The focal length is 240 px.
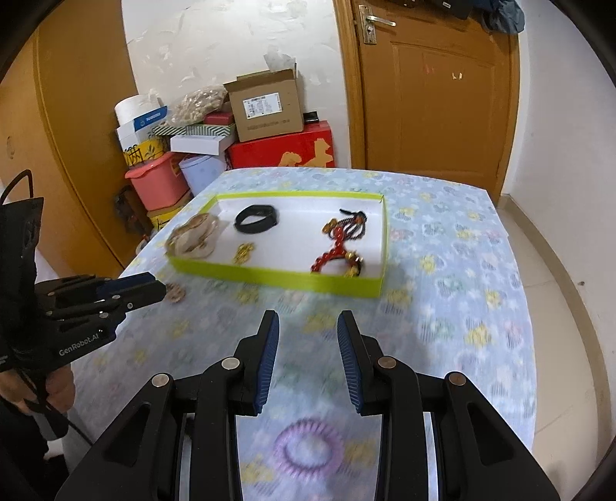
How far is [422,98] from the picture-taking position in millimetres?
730

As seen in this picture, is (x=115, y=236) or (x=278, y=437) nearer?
(x=278, y=437)

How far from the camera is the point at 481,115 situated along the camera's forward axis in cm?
72.9

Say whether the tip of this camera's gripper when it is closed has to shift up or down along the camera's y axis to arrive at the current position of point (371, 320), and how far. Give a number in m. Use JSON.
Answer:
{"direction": "down", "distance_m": 0.022}

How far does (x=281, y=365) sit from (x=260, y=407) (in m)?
0.137

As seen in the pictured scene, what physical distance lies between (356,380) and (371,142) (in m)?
1.023

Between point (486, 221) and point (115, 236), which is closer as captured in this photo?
point (486, 221)

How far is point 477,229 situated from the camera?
0.280m

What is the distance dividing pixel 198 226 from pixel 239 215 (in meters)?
0.073

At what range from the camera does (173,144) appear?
0.689 m

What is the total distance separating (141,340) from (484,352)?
37.6 centimetres

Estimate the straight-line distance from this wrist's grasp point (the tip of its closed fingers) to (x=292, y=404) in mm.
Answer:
93

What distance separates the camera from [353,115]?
0.840 metres

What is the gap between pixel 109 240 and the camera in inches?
26.65

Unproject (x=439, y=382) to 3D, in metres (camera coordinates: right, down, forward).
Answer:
(0.048, 0.045, 0.068)

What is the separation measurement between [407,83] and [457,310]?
932 mm

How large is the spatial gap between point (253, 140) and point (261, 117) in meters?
0.096

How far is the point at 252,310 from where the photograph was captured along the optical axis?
24.3 cm

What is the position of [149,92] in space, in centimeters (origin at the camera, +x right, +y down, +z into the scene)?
(-73.9, -78.2, 71.6)

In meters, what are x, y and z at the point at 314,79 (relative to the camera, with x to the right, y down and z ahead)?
(0.030, -0.715, 0.749)

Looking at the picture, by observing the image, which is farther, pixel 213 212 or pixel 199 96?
pixel 199 96

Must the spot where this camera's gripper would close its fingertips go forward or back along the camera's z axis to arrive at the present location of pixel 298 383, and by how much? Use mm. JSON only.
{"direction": "forward", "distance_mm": 53}

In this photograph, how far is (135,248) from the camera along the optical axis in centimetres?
82.4

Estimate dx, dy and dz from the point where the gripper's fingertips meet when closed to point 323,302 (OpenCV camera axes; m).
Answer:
(0.016, 0.008, 0.110)

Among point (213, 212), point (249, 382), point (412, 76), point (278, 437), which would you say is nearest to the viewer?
point (249, 382)

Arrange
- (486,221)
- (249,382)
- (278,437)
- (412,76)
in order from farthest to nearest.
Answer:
1. (412,76)
2. (486,221)
3. (278,437)
4. (249,382)

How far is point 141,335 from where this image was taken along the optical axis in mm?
231
